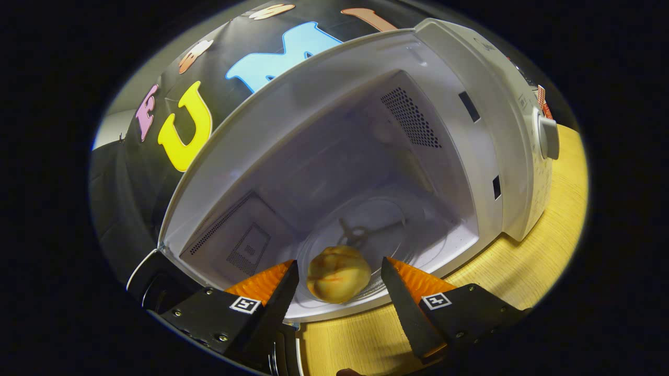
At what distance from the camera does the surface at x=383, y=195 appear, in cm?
27.1 centimeters.

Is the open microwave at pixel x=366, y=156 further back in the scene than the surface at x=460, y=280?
Yes.

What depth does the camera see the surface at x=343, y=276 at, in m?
0.131 meters.

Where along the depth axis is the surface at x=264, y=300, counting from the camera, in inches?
3.0 inches.

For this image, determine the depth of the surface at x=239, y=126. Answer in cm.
7.5 centimeters.

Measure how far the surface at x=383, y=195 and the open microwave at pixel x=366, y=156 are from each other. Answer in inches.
3.3 inches.

